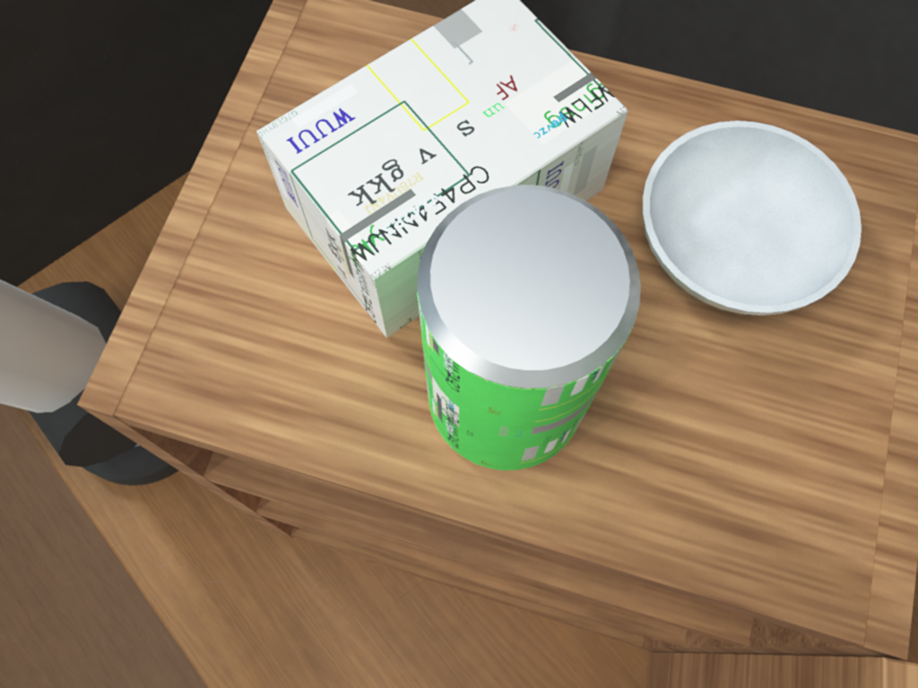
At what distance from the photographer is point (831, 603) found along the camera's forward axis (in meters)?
0.32

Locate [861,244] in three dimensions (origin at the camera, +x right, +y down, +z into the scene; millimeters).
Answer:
(187, -46, 378)

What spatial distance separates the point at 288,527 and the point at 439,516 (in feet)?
1.32

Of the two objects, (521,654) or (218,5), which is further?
(218,5)

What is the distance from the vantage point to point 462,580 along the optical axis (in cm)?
71.0

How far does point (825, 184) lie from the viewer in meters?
0.37

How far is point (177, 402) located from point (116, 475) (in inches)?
16.70

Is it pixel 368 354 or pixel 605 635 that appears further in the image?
pixel 605 635

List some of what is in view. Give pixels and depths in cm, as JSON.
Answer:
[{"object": "box", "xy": [437, 143], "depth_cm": 32.3}]

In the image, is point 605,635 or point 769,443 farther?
point 605,635

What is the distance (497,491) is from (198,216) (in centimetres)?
18.8

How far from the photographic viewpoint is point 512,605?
70.3 centimetres

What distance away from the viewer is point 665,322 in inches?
14.34

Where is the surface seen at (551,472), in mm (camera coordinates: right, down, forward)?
(39, 54, 340)

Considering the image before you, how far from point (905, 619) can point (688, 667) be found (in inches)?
11.06

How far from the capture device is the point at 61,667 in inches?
62.04

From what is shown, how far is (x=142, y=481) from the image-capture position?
2.421 ft

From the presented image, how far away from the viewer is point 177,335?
361 mm
